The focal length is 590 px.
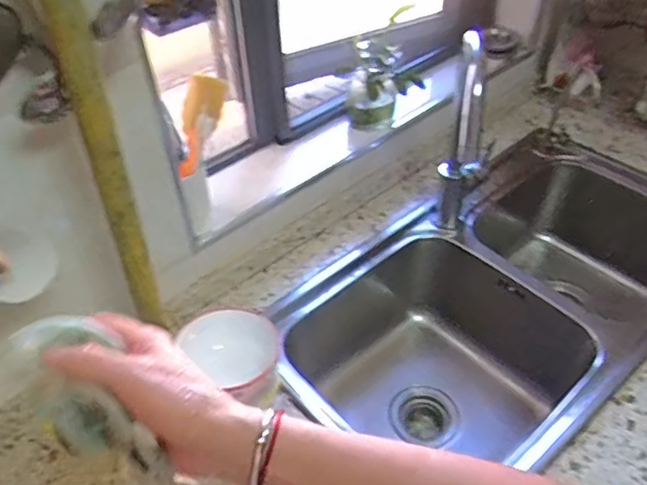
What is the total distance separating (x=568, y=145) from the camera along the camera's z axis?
1099 millimetres

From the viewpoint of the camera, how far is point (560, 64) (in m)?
1.153

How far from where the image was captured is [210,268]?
854 mm

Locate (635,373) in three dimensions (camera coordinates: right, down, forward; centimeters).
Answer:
(40.3, 17.0, 78.6)

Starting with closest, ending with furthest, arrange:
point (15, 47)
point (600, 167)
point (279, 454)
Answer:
point (279, 454) → point (15, 47) → point (600, 167)

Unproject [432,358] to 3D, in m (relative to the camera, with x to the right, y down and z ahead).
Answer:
(0.188, 0.202, 1.028)

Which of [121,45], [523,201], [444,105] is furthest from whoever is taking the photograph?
[523,201]

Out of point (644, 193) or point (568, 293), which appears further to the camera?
point (568, 293)

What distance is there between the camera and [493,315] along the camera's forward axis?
3.213 feet

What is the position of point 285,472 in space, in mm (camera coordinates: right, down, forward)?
(-23, 135, 345)

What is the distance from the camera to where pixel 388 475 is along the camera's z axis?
345 mm

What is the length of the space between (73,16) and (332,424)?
1.793 feet

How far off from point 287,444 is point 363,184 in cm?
69.6

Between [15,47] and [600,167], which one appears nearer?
[15,47]

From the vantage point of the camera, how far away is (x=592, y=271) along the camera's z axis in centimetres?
117.2

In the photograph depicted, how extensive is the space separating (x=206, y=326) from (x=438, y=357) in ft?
1.609

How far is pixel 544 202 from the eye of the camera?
1.172m

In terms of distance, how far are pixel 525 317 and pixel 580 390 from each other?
13.7 centimetres

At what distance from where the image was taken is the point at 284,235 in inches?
36.33

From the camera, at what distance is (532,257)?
1.262 m

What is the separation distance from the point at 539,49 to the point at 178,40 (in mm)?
680

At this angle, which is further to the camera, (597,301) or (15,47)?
(597,301)

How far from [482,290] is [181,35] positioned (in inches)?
26.78
